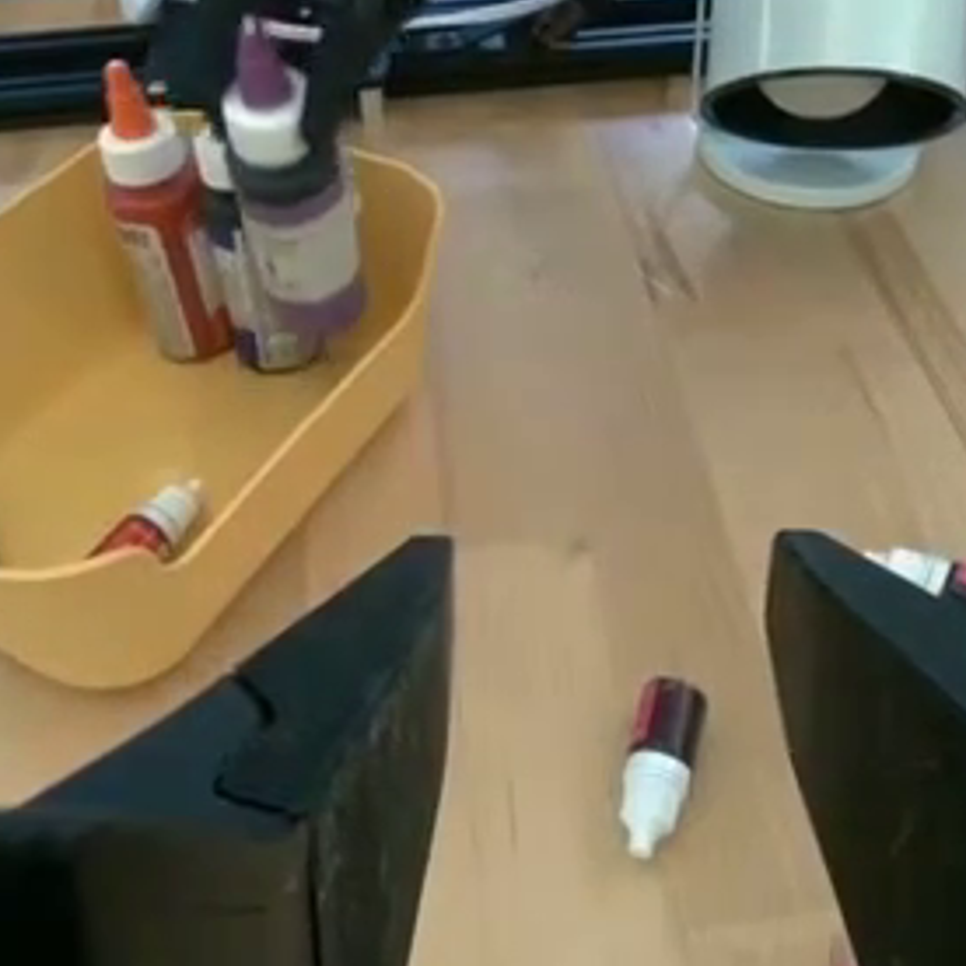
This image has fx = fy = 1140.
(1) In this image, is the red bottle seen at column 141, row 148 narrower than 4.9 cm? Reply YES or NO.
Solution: YES
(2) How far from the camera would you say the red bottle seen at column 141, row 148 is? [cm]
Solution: 37.9 cm
